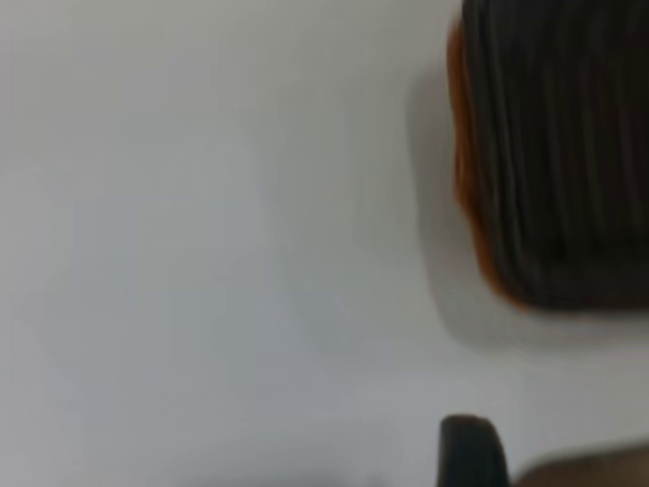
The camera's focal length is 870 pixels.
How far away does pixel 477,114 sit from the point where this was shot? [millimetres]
I'd say 475 mm.
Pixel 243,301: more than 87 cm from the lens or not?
No
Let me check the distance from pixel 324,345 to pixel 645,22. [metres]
Approximately 0.282 m.
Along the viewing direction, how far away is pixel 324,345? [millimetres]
The camera is 557 mm from pixel 324,345.
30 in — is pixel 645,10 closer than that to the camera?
Yes
